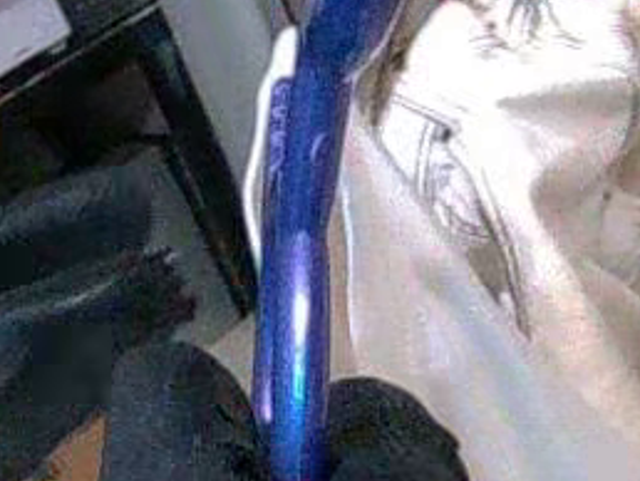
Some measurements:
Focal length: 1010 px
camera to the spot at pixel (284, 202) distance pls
84 mm

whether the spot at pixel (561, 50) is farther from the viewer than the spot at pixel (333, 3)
yep

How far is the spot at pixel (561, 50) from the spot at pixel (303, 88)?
459 mm

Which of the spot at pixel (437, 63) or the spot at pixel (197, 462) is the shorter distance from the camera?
the spot at pixel (197, 462)

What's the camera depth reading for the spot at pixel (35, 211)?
177 mm

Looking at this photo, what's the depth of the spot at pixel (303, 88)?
82 mm

